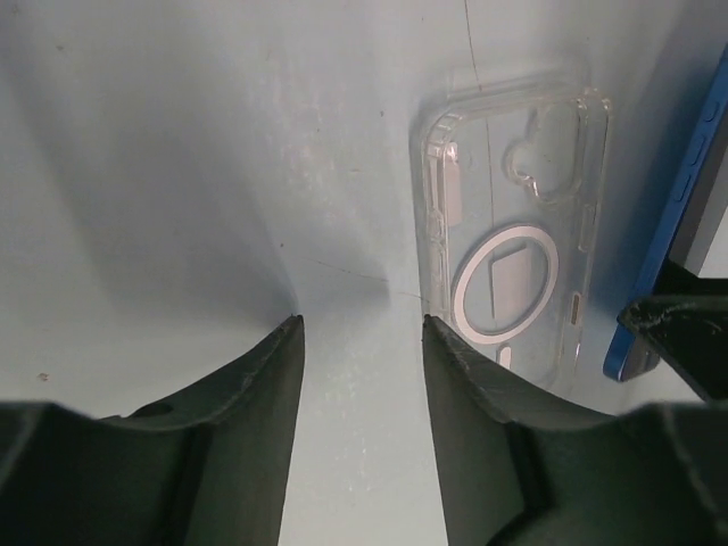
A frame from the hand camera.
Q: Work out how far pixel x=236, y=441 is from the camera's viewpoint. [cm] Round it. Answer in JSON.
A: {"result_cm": 7}
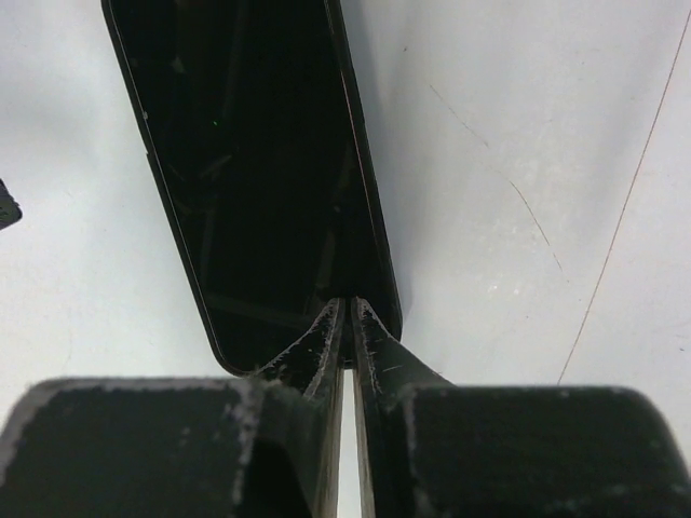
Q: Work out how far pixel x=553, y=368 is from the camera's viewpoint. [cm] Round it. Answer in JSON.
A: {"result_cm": 15}
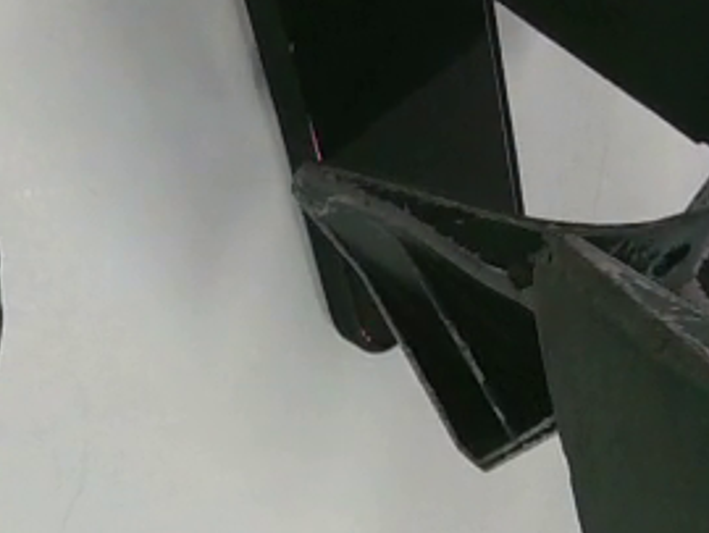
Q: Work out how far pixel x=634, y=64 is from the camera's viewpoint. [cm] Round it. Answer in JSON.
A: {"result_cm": 29}
